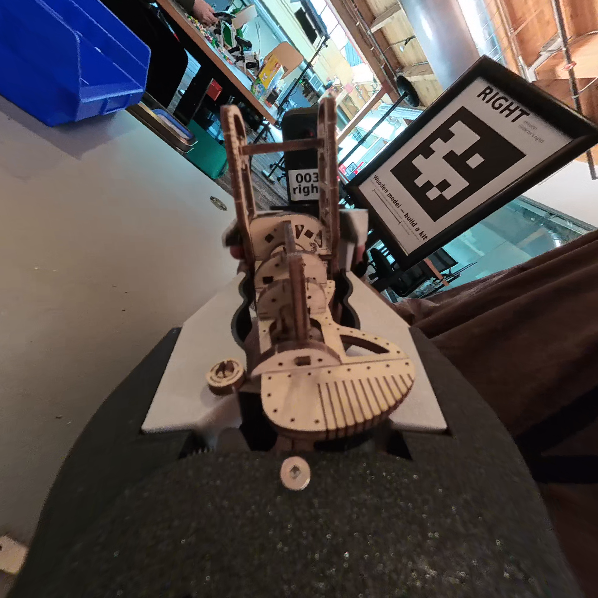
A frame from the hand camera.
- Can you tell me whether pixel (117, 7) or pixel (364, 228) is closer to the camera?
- Pixel (364, 228).
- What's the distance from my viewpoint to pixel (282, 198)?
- 139.6 inches.
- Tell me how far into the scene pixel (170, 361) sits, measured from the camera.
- 3.1 inches.
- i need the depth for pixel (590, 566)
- 7.0 inches.
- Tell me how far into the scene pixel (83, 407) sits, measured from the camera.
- 6.1 inches.
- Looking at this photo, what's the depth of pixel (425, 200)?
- 18.4 inches.
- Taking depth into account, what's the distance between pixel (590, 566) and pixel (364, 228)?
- 11.4 inches.
